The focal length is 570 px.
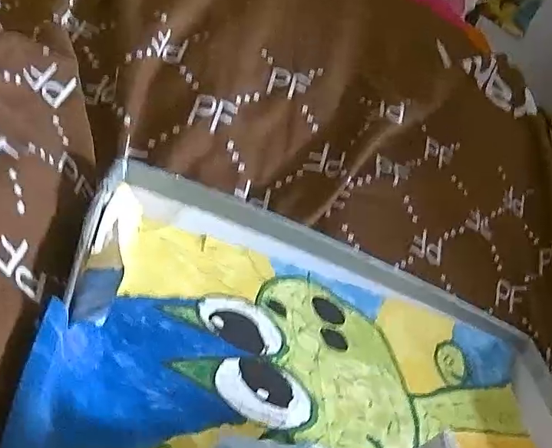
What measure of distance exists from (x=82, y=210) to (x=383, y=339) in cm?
21.2

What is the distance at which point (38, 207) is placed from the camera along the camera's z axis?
0.819 ft

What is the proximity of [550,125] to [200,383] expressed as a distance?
59.5 cm

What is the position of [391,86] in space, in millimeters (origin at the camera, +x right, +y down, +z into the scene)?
(105, -127, 506)

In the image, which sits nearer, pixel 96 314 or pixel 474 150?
pixel 96 314

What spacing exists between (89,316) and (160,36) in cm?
27.2

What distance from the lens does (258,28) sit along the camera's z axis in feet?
1.54

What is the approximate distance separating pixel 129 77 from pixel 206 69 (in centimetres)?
6.3

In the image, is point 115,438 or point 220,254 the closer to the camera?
point 115,438

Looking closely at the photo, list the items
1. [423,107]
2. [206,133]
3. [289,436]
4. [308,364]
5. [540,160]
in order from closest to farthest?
1. [289,436]
2. [308,364]
3. [206,133]
4. [423,107]
5. [540,160]

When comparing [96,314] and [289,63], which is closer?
[96,314]

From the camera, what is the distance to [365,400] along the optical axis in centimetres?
32.1

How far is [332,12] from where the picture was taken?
0.52m

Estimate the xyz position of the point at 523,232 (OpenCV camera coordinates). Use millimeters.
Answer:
(243, 0, 531)

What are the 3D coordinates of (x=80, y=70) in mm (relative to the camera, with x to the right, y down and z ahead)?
(-137, -115, 391)

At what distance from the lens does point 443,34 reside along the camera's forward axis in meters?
0.60

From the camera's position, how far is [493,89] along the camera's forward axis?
0.61 metres

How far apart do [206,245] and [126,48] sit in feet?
0.54

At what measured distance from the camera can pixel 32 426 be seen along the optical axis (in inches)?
6.39

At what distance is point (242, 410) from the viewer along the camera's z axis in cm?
26.6

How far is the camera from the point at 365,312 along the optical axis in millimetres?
386

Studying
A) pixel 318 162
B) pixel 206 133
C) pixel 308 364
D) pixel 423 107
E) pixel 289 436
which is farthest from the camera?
pixel 423 107

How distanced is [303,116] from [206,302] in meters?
0.19
